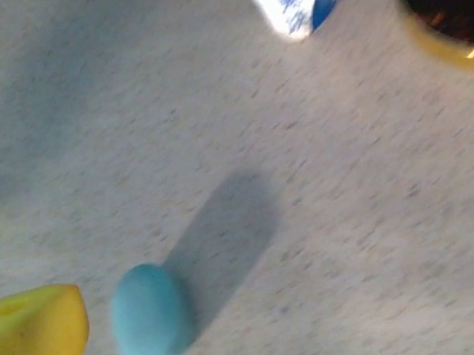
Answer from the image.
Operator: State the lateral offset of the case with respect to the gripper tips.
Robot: left 3.5 in
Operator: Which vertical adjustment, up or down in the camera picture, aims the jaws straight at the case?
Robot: down
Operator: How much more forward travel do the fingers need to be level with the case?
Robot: approximately 4.7 in
